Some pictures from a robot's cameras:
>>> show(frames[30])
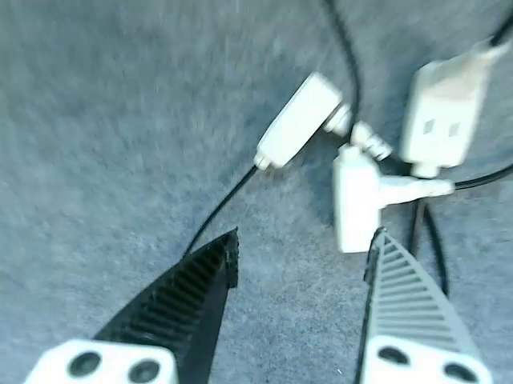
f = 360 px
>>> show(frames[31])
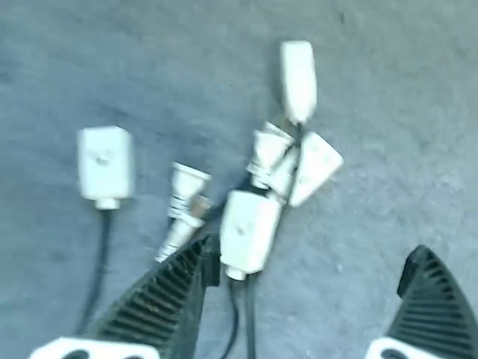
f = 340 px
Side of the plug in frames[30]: right.
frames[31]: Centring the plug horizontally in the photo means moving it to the right.
